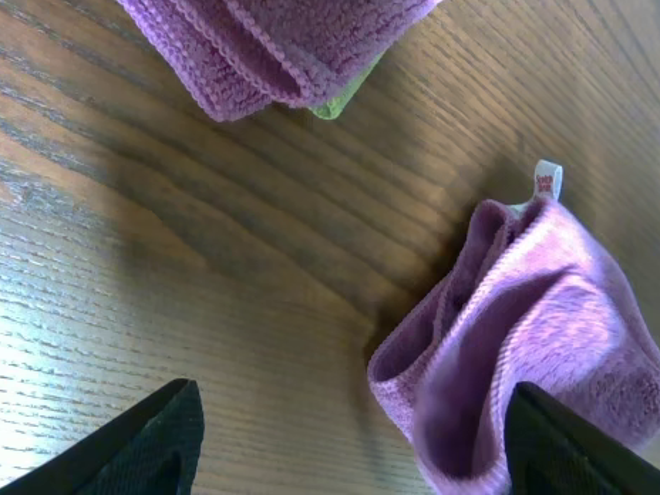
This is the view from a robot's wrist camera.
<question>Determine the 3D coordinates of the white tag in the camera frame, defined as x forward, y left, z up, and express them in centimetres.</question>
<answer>(23.0, -10.0, 3.4)</answer>
